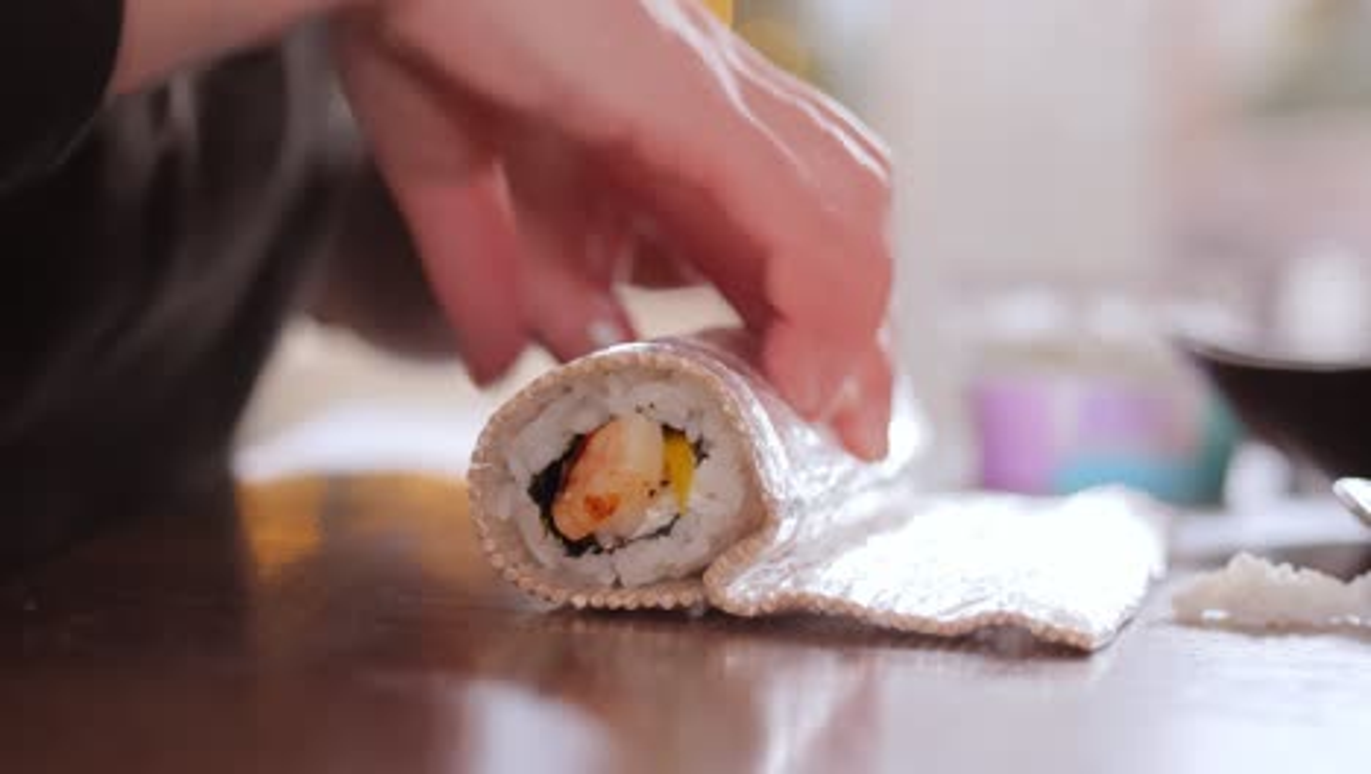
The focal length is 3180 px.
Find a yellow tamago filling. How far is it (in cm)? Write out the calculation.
Location: (678, 467)
Edges: (675, 432), (684, 514)
Size in pixels = √((684 - 675)² + (514 - 432)²) = 82 px
Physical size ≈ 1.6 cm
Depth = focal length × physical size / size in pixels = 3180 × 1.6 / 82 = 62.0 cm
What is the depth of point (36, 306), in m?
0.676
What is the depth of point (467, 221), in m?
0.716
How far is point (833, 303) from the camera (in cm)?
64.7
